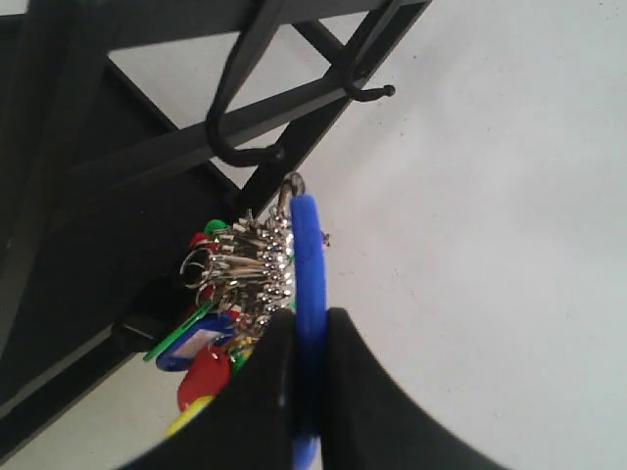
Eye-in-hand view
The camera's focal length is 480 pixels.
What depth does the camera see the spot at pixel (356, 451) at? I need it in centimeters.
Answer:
6.2
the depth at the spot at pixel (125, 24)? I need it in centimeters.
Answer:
8.3
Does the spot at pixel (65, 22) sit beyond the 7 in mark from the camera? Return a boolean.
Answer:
false
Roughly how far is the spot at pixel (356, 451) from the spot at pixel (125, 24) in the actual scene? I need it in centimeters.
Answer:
7.6
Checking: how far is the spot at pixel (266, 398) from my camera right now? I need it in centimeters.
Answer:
7.7
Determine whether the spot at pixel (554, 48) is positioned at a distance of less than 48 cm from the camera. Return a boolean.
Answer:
true
